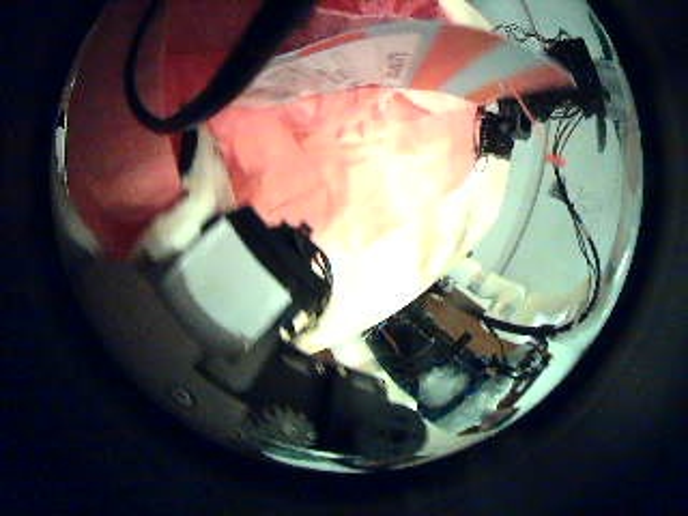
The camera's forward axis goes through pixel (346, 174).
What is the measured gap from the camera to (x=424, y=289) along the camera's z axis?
0.371 m

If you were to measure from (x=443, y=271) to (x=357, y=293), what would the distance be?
33.1cm

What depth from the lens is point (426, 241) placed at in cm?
28.5

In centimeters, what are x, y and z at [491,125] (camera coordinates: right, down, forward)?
(24.2, -8.1, 20.7)

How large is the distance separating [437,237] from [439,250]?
0.058 m

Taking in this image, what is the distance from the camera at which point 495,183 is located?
1.373 ft

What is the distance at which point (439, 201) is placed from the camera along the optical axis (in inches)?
10.47

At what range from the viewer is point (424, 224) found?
263mm

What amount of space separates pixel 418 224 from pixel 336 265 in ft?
0.490

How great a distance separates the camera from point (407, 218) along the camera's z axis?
23.6 centimetres

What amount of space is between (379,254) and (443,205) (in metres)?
0.156

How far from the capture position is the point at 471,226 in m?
0.396

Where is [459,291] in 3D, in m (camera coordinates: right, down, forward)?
(1.138, 1.186, 1.187)

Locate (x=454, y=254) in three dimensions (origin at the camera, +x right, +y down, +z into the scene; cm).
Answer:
(32.0, 23.9, 39.3)

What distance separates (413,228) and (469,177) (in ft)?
0.616

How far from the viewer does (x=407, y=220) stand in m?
0.238

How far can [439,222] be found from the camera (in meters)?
0.288
